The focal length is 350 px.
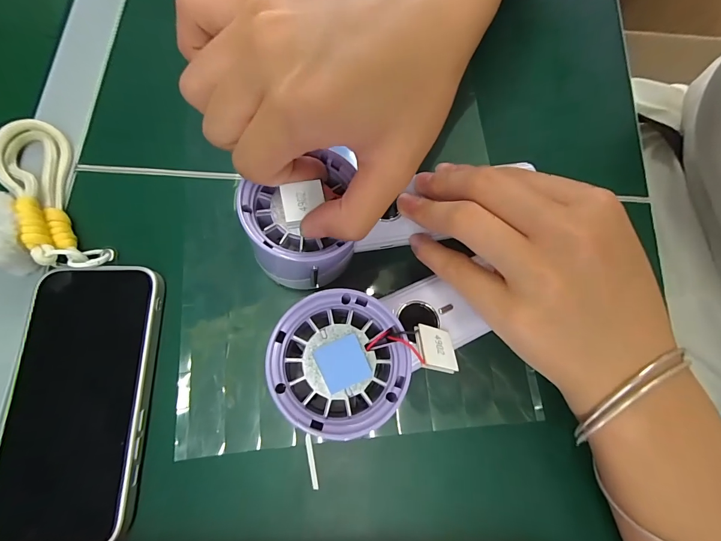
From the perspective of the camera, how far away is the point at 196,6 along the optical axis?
142 mm

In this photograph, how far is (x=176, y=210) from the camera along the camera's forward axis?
0.241 metres

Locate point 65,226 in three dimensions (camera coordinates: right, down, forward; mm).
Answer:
(-189, -28, 224)

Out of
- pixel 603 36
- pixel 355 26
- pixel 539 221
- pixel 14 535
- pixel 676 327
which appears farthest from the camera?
pixel 676 327

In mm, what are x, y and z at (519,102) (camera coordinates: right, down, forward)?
(119, -126, 262)

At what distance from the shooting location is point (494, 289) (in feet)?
0.505

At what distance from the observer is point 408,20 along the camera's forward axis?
0.425ft

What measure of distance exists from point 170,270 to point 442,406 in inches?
7.70

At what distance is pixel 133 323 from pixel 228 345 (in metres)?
0.082

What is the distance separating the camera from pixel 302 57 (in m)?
0.118

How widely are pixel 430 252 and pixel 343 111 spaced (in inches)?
3.36

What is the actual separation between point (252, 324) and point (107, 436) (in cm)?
11.2

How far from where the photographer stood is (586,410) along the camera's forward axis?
0.161 metres

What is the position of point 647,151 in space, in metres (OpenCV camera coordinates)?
(0.260, -0.108, 0.317)

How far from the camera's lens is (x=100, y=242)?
0.232 metres

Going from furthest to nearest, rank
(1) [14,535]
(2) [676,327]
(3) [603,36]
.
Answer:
1. (2) [676,327]
2. (3) [603,36]
3. (1) [14,535]

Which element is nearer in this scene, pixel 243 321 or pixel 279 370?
pixel 279 370

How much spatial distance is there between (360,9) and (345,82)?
0.030 m

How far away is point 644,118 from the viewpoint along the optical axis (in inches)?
13.06

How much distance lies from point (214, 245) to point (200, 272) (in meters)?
0.020

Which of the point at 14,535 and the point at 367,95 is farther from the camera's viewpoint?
the point at 14,535

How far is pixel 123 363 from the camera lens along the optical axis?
0.239 meters

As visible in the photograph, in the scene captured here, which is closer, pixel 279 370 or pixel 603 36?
pixel 279 370
